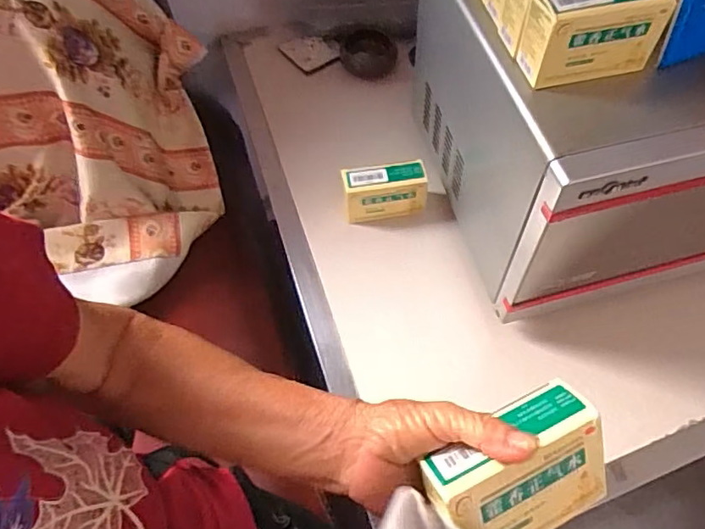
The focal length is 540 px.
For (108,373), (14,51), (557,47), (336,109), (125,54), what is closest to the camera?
(108,373)

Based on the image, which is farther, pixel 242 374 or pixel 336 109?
pixel 336 109

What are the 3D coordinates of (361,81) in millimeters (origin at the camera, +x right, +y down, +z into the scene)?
(16, -300, 874)

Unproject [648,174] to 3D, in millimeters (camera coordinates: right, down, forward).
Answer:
(236, -72, 408)

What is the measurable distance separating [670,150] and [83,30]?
0.603 m

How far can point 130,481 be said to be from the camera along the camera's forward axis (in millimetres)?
317

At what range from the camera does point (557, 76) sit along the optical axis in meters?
0.430

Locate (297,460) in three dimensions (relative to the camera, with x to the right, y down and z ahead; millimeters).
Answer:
(-31, 115, 335)

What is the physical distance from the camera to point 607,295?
637mm

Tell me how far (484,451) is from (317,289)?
16.30 inches

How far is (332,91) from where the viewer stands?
2.869 ft

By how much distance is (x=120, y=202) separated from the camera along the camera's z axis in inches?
26.56

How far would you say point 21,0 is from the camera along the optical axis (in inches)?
22.43

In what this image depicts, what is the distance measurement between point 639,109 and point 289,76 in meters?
0.607

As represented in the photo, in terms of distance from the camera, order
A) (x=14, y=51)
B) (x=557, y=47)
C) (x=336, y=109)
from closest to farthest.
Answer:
(x=557, y=47) < (x=14, y=51) < (x=336, y=109)

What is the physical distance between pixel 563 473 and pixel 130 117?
617 mm

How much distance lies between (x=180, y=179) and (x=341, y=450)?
0.548 meters

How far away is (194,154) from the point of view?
767 mm

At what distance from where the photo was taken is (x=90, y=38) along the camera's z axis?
0.614 metres

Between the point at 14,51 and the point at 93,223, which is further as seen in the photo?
the point at 93,223

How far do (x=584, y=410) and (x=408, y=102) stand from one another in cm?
61.2

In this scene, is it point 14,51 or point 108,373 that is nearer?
point 108,373

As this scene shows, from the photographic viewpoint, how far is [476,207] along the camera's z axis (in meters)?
0.695
